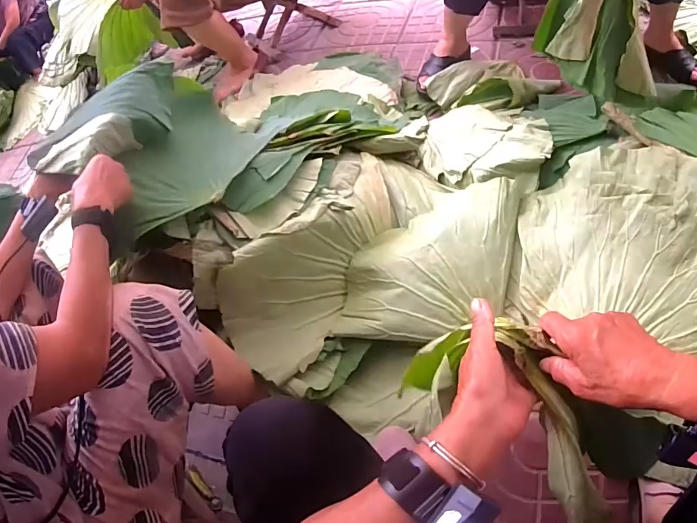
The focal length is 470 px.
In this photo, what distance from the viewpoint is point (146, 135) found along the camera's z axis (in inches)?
27.65

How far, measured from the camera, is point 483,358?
338 millimetres

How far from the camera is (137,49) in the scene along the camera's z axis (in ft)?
4.09

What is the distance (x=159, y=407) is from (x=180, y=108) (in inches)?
21.29

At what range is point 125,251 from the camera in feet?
2.15

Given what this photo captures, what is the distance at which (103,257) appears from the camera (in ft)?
1.65

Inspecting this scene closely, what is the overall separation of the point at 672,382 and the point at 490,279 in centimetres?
49.2

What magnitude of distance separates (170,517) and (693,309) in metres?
0.82

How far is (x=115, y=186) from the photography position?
0.58m

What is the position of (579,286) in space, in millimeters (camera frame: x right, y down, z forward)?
(362, 43, 672)

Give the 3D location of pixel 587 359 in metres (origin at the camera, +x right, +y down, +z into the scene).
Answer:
(0.172, 0.076, 0.306)

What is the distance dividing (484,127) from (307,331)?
51.4 centimetres

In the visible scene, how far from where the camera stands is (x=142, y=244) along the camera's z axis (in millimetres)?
663

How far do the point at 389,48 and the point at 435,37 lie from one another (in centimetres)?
14.3

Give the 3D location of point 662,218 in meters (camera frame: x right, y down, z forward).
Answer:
(0.491, -0.065, 0.611)

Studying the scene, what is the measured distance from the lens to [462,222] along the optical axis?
0.77 metres

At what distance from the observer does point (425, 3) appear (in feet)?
4.50
